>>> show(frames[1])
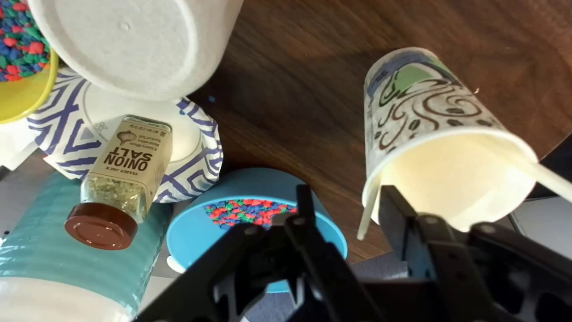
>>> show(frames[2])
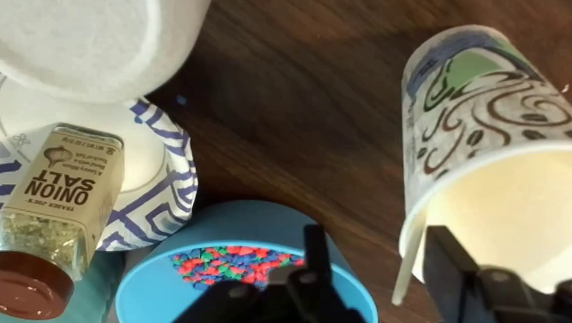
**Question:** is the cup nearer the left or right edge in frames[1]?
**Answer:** right

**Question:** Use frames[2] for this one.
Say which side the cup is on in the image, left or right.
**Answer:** right

